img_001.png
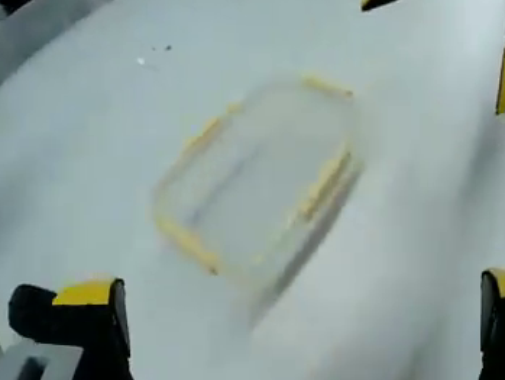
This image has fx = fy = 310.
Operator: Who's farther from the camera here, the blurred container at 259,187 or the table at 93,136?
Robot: the table
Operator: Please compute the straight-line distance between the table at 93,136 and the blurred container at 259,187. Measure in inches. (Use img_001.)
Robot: 10.9 in
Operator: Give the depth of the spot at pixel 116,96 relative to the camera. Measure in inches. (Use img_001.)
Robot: 17.9 in
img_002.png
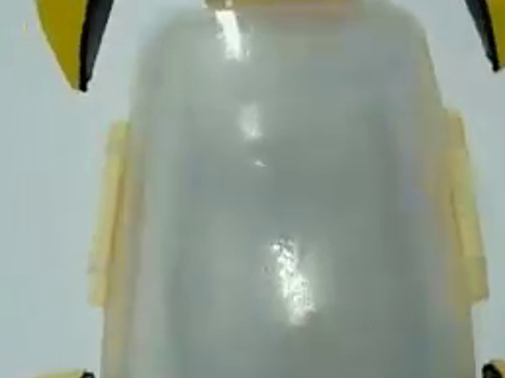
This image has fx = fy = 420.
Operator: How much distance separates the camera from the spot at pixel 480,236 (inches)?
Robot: 7.1 in
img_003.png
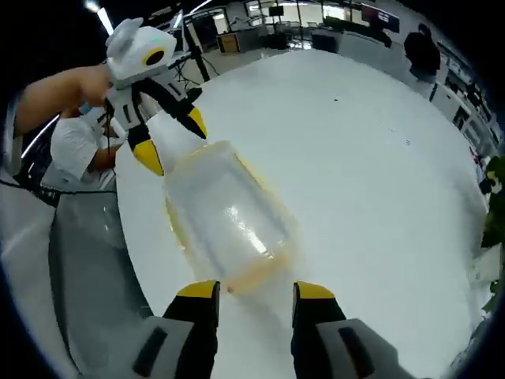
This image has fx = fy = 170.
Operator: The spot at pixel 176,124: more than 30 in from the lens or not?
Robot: no
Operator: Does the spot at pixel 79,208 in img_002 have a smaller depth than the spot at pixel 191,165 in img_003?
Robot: yes
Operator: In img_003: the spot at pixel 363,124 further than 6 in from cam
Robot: yes
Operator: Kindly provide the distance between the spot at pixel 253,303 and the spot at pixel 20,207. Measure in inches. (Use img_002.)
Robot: 5.7 in
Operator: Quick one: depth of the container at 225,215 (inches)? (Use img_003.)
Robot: 9.7 in
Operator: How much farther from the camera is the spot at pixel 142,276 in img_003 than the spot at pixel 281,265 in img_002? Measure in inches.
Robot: 1.5 in
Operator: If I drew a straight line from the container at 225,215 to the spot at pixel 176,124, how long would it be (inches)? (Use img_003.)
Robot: 13.5 in
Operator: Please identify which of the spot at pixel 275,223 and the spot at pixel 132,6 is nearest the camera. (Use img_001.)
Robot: the spot at pixel 275,223
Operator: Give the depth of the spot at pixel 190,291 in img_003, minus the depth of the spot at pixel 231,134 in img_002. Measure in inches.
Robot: -5.1 in
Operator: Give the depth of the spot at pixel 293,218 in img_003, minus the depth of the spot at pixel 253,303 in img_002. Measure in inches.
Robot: 1.6 in
